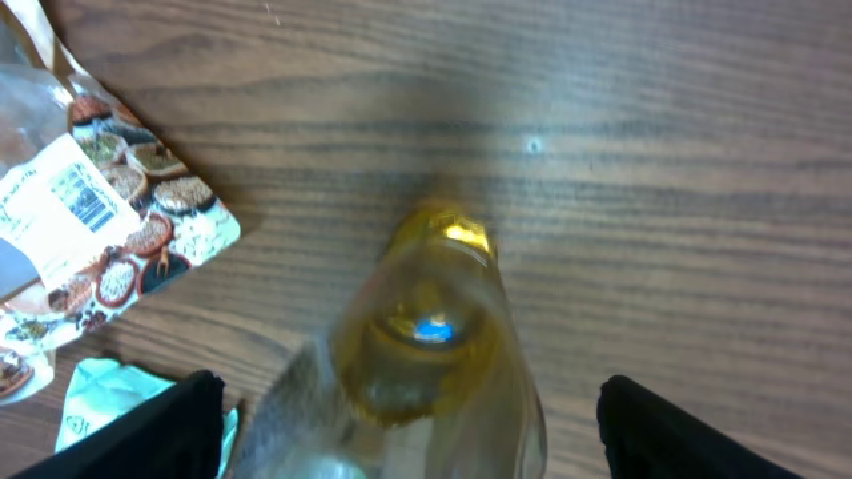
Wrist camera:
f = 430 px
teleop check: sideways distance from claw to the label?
13.0 cm to the left.
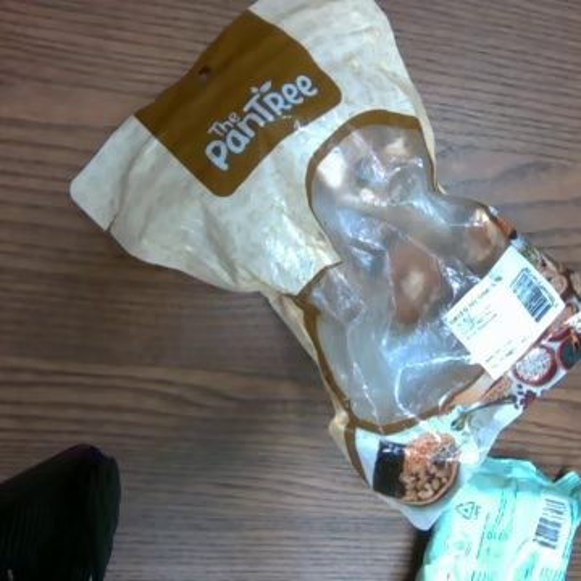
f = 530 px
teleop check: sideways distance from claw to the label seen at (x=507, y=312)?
6.4 cm to the right.
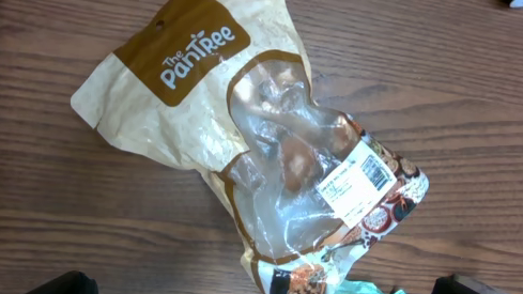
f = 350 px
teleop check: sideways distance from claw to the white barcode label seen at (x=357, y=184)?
6.6 cm to the right.
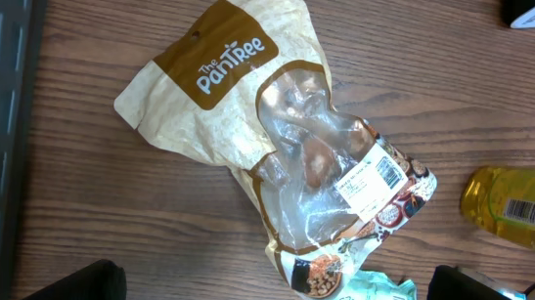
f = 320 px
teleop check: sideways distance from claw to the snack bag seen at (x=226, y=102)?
3.0 cm to the left.
